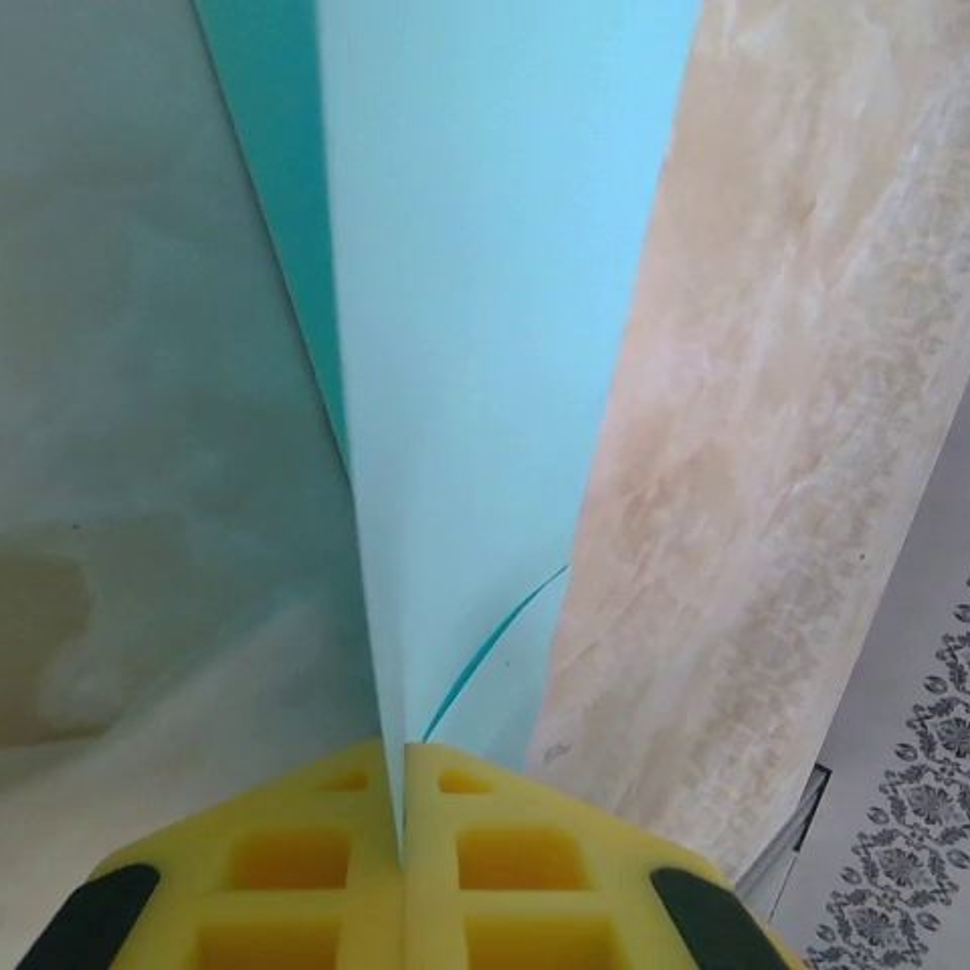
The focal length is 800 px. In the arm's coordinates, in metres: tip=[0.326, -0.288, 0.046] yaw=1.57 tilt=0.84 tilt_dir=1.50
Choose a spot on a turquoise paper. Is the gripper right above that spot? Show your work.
Turquoise paper: at (494, 304)
Going straight down, the gripper lands at: (246, 665)
Offset right in the picture ≈ 0.050 m
Offset up in the picture ≈ 0.041 m
Picture right, in the arm's axes = (cos(yaw), sin(yaw)) = (cos(1.57), sin(1.57)) = (0.001, 1.000)
Picture up, in the arm's axes = (-sin(yaw), cos(yaw)) = (-1.000, 0.001)
Move = offset right * picture right + offset up * picture up = 0.050 * (0.001, 1.000) + 0.041 * (-1.000, 0.001) = (-0.041, 0.050) m
Goal = tip + move = (0.326, -0.288) + (-0.041, 0.050) = (0.285, -0.238) m
Length of the move = sqrt((-0.041)^2 + 0.050^2) = 0.065 m
Lined up (within 0.02 m)? 0.065 >= 0.02, so no
